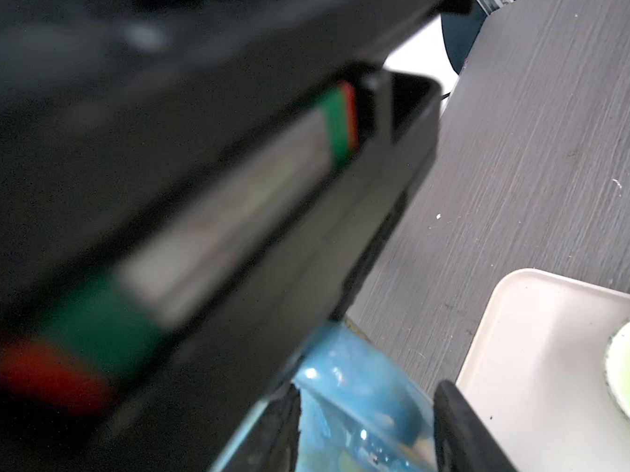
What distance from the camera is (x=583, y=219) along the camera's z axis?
0.259 meters

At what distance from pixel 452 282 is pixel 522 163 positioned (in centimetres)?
16.0

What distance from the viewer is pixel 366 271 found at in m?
0.084

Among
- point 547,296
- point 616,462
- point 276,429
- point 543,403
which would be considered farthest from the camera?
point 547,296

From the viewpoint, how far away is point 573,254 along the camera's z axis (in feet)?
0.843

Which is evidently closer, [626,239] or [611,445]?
[611,445]

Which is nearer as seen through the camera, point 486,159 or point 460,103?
point 486,159

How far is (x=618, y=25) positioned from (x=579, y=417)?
394 mm

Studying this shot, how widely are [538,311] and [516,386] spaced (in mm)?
65

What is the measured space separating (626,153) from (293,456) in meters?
0.357

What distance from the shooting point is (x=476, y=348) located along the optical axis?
0.295 m

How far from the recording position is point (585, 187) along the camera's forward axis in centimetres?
26.8

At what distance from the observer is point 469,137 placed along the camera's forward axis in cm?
44.3

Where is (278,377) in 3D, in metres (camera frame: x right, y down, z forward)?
(-0.007, 0.027, 0.069)

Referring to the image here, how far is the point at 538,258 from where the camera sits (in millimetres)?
284

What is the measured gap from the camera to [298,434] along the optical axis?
10.0 cm

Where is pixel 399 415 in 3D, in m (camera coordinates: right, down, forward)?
(0.025, 0.048, 0.090)

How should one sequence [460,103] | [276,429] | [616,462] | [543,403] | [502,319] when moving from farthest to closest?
[460,103], [502,319], [543,403], [616,462], [276,429]

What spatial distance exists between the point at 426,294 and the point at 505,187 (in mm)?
160

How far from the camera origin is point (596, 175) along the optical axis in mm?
264

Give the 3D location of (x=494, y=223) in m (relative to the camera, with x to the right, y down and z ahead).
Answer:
(0.215, -0.014, 0.345)

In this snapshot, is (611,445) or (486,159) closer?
(611,445)

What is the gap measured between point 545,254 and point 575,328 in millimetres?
72
